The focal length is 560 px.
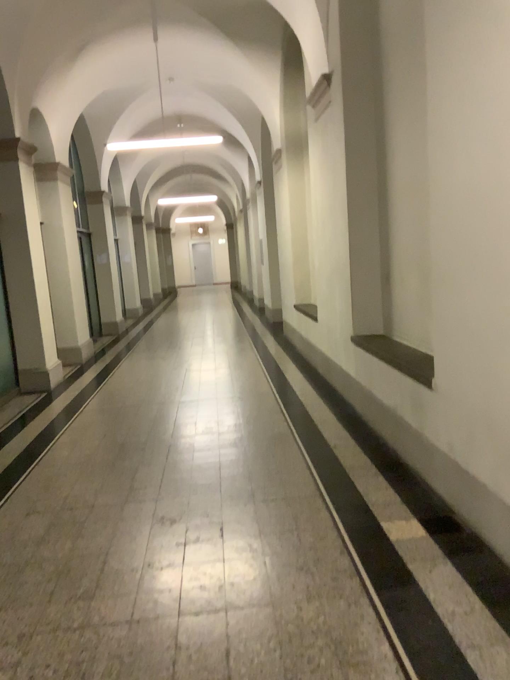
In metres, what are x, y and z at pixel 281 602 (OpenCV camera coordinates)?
(0.12, 1.15, 2.39)

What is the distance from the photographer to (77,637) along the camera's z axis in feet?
7.46

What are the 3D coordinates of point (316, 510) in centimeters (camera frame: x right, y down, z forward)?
(36, 102, 324)

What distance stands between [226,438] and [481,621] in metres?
2.71

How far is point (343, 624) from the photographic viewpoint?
2.22 meters

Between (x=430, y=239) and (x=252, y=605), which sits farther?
(x=430, y=239)

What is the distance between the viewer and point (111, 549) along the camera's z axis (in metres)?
2.95

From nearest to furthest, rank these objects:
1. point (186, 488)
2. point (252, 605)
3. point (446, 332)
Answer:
point (252, 605), point (446, 332), point (186, 488)

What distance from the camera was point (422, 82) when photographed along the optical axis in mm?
3387

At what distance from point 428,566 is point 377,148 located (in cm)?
334

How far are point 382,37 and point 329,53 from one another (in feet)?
2.16

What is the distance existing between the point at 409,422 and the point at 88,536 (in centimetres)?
213

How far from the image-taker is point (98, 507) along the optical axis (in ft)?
11.4

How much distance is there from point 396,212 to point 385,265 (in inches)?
20.3

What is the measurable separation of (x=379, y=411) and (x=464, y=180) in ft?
7.18

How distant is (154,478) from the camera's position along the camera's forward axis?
3881mm

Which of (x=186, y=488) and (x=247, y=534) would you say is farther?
(x=186, y=488)

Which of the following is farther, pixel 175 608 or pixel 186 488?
pixel 186 488

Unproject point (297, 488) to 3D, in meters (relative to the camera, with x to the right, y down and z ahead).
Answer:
(0.27, 0.98, 3.55)

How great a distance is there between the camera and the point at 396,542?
281 centimetres

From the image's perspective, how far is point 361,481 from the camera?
3.60 m

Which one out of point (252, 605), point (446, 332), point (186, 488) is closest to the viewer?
point (252, 605)

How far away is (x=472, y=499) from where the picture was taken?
282 cm
